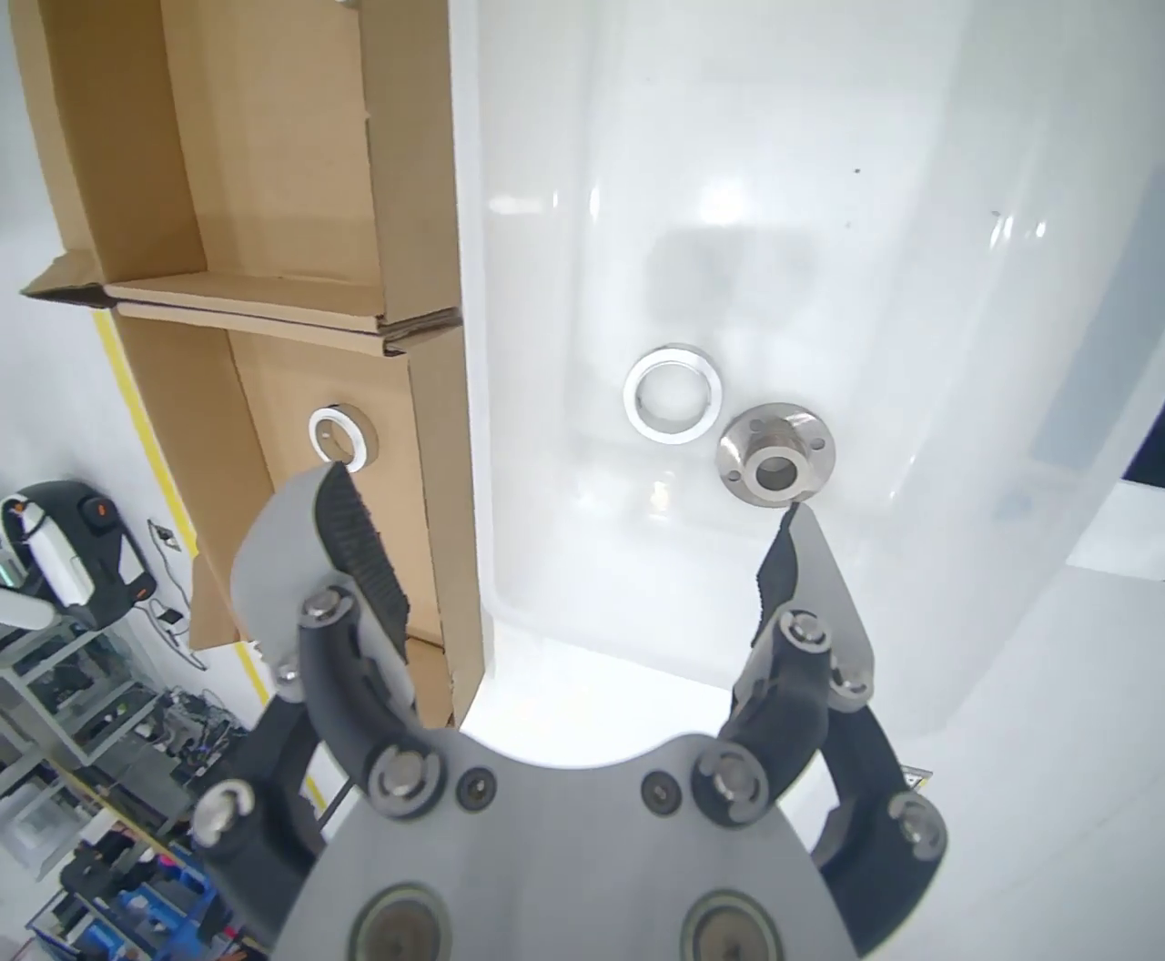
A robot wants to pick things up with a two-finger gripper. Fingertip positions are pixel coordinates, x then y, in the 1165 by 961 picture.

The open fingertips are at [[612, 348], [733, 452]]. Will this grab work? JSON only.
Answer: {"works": false, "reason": "blocked"}

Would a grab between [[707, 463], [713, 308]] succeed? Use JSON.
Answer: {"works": false, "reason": "slips"}

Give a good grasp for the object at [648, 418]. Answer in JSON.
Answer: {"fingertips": [[672, 310], [674, 463]]}

